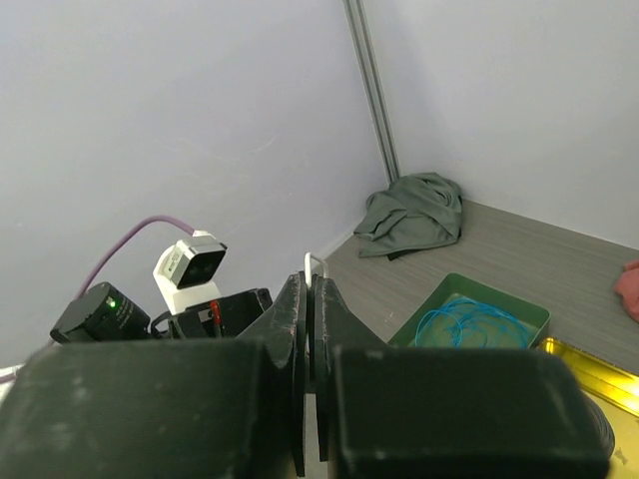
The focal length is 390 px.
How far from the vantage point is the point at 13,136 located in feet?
1.862

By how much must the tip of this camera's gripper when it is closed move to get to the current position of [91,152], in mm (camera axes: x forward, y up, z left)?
(484, 160, 372)

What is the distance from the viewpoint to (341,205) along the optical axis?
1014 millimetres

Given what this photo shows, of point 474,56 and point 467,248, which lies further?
point 467,248

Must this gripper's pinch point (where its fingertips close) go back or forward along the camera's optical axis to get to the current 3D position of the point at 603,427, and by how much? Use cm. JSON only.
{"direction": "forward", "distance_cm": 34.9}

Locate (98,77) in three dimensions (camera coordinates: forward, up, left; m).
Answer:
(0.604, 0.253, 0.348)

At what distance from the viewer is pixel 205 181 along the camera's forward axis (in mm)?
768

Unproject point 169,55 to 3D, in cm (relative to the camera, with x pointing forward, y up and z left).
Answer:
(65.4, 31.0, 25.6)

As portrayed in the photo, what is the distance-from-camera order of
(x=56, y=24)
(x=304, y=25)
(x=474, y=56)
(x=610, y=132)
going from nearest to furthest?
1. (x=56, y=24)
2. (x=610, y=132)
3. (x=474, y=56)
4. (x=304, y=25)

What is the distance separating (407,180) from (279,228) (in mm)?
340

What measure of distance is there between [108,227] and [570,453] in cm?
77.0

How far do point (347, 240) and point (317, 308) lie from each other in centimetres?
86.9

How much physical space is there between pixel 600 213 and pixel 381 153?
0.512m

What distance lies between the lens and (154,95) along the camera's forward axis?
66.1 centimetres

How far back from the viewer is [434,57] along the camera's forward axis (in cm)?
76.9

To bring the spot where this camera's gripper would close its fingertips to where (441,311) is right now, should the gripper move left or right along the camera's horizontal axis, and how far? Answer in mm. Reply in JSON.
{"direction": "right", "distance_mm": 224}

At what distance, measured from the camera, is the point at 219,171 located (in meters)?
0.779

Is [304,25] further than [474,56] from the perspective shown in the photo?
Yes

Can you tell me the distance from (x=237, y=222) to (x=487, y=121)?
0.553 metres

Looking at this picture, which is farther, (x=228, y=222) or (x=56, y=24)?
(x=228, y=222)

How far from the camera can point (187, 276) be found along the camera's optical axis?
0.338 meters

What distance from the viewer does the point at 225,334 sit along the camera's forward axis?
0.348 meters

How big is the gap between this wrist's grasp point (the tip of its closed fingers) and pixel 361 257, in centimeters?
76.7

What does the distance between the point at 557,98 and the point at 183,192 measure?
26.83 inches

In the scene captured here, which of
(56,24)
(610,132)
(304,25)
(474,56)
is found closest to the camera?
(56,24)

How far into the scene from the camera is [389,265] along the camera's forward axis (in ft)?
2.827

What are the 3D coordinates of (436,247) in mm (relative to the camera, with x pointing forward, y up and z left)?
(858, -20, -254)
